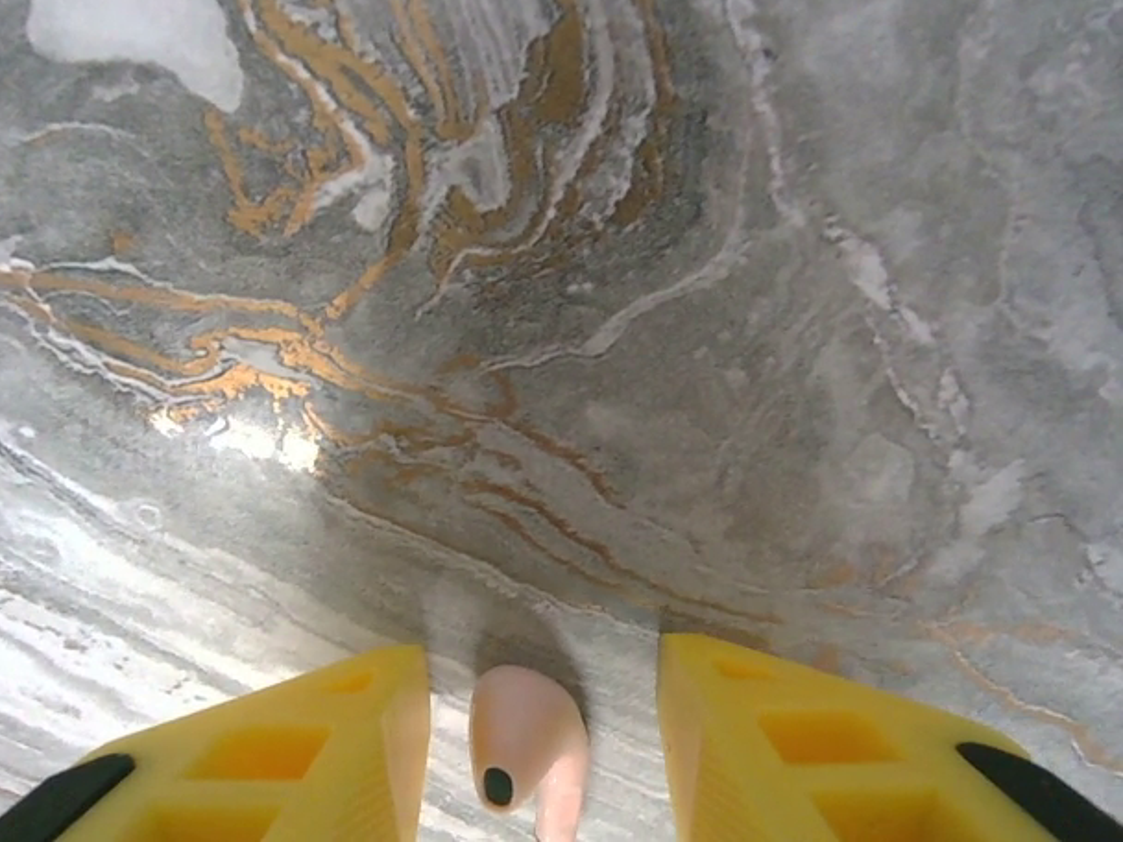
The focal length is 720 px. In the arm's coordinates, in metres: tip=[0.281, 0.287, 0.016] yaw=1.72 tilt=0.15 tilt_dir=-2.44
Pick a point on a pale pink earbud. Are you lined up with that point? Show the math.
Pale pink earbud: pixel (529, 741)
Spot straight below the gripper: (543, 672)
Offset right in the picture ≈ 0.000 m
Offset up in the picture ≈ -0.003 m
Picture right, in the arm's axes = (cos(yaw), sin(yaw)) = (cos(1.72), sin(1.72)) = (-0.149, 0.989)
Picture up, in the arm's axes = (-sin(yaw), cos(yaw)) = (-0.989, -0.149)
Move = offset right × picture right + offset up × picture up = 0.000 × (-0.149, 0.989) + (-0.003) × (-0.989, -0.149) = (0.003, 0.000) m
New position = tip + move = (0.281, 0.287) + (0.003, 0.000) = (0.284, 0.287) m
Length of the move = √(0.003² + 0.000²) = 0.003 m
Lined up (within 0.02 m)? 0.003 < 0.02, so yes
